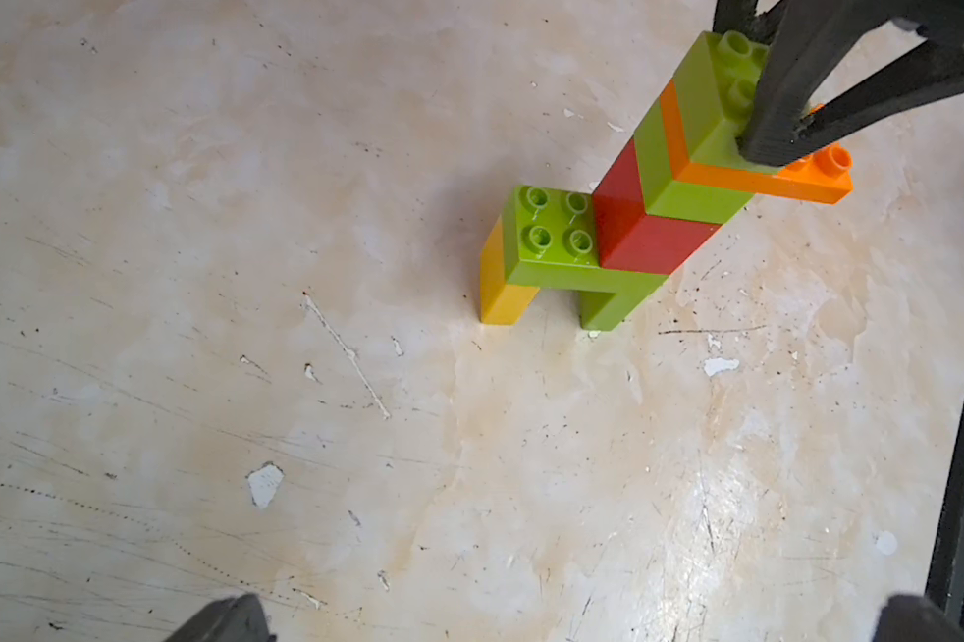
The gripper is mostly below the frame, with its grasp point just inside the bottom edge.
how to center the jaws on the chunky plastic giraffe at (x=637, y=216)? left or right, up or down, how much
(in inches) Reply in plain English. Answer: 1.1 inches to the right and 0.0 inches up, then it's aligned.
how far do the fingers have to go forward to get to the chunky plastic giraffe at (x=637, y=216)
(in inches) Answer in a sentence. Answer: I'd say 5.7 inches.
